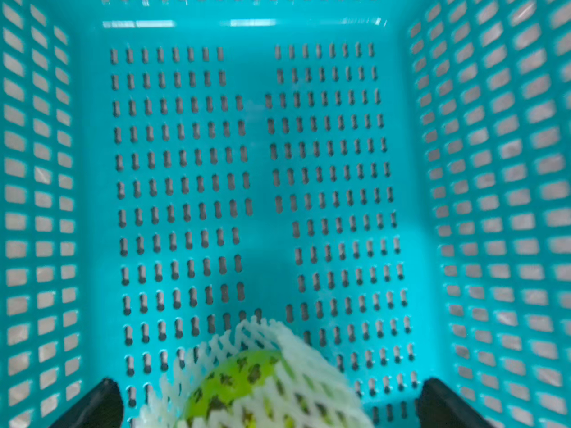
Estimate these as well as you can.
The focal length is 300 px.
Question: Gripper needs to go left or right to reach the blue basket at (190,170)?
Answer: left

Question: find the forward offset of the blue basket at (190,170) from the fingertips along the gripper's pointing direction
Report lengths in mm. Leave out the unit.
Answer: 110

